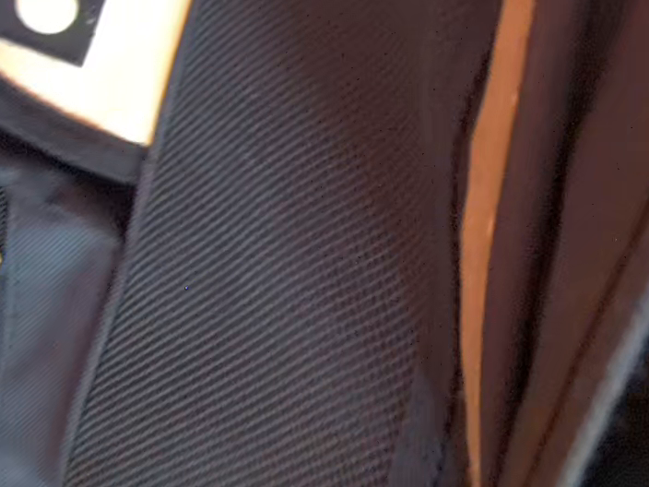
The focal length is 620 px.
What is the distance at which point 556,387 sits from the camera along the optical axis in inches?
2.99

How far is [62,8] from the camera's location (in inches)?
7.73

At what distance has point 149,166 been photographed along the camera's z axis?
17.2cm

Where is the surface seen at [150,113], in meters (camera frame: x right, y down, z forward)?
(-0.047, -0.036, 0.200)

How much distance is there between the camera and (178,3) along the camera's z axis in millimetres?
191

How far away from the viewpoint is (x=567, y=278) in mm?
78

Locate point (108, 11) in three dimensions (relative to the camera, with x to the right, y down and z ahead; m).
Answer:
(-0.058, -0.062, 0.195)

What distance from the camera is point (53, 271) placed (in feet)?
0.724

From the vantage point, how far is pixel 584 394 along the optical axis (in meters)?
0.072

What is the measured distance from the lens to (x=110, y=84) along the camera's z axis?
20.1 cm

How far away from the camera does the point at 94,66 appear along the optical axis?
0.657 ft

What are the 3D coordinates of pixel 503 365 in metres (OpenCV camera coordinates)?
(0.026, 0.016, 0.086)
